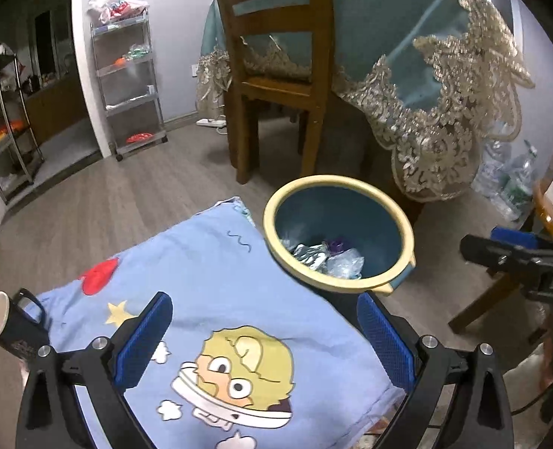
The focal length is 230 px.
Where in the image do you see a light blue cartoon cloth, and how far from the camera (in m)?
[208,286], 0.307 m

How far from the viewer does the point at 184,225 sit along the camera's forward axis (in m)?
0.385

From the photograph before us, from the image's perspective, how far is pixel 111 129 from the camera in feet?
3.428

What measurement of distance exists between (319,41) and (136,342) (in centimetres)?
54.4

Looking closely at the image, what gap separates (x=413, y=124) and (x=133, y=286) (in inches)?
21.41

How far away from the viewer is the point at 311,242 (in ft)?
1.813

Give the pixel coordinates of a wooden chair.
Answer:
(279,80)

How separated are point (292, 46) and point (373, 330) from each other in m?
0.599

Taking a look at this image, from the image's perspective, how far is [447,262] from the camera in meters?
0.628

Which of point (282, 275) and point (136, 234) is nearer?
point (282, 275)

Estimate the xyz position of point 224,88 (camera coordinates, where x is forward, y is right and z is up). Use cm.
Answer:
(70.8, -17.8, 49.0)

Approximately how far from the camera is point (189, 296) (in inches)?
11.53

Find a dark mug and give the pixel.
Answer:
(9, 331)

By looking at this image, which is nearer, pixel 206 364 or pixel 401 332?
pixel 401 332

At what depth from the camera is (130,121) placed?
3.646 ft

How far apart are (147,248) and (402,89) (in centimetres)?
53.7

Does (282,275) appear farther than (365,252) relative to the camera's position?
No

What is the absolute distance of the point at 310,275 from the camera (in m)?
0.294

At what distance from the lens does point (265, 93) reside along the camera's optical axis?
0.574 metres

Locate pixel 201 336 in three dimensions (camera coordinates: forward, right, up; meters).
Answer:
(0.257, -0.094, -0.142)
